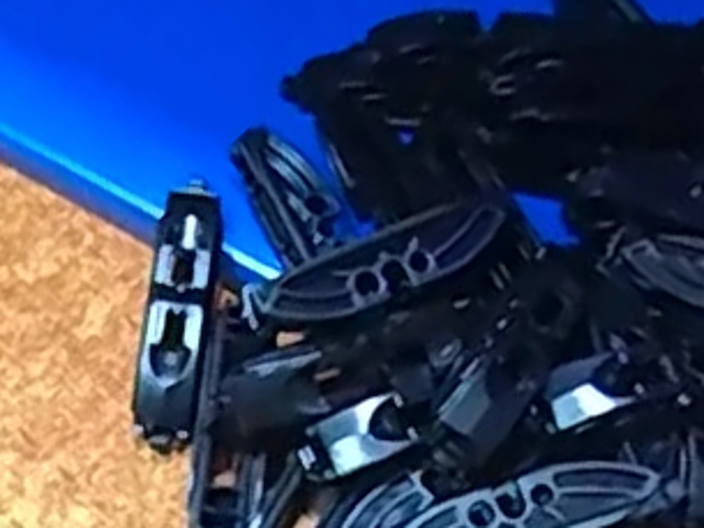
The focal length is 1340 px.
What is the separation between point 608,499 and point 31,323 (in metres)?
0.170

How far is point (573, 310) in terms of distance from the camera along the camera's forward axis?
1.196 feet

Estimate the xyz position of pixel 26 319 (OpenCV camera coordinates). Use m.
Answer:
(-0.096, 0.016, 0.391)

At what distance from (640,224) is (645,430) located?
0.186ft

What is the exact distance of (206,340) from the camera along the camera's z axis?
0.373 metres

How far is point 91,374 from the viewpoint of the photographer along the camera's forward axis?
384mm

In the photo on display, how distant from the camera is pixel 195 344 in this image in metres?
0.372

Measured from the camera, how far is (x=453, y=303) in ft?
1.242

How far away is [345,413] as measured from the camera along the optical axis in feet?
1.164

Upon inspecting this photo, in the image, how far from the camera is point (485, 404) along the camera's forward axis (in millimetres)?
343

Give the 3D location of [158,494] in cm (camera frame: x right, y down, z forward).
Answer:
(-5.3, 6.4, 36.6)

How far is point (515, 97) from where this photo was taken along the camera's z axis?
1.357 ft

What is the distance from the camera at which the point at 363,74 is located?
427mm

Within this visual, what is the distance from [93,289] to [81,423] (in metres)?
0.047

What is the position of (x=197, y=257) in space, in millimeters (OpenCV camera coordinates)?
(-44, -2, 380)
